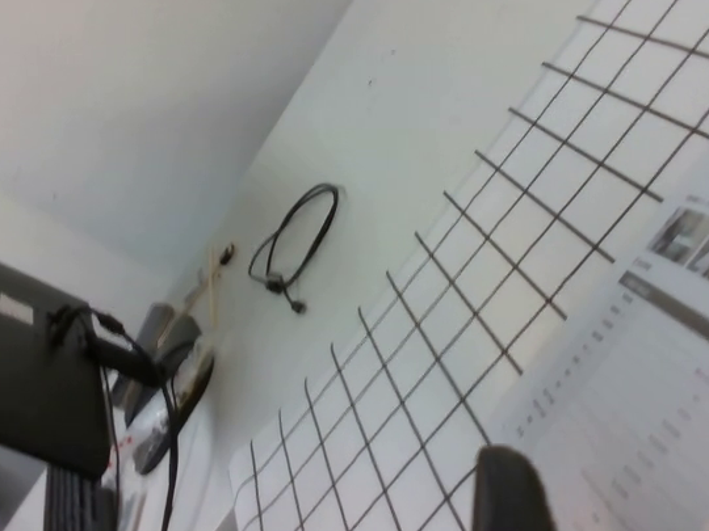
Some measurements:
Prompt: What's the camera depth reading for point [536, 164]?
Response: 56.8cm

Prompt: How far away from the viewer does point [611, 209] sit?
Response: 48.5cm

Prompt: Let me know the depth of point [571, 407].
Response: 39.6cm

Prompt: Please tell me the depth of point [306, 462] as seen from the camera.
Response: 59.9cm

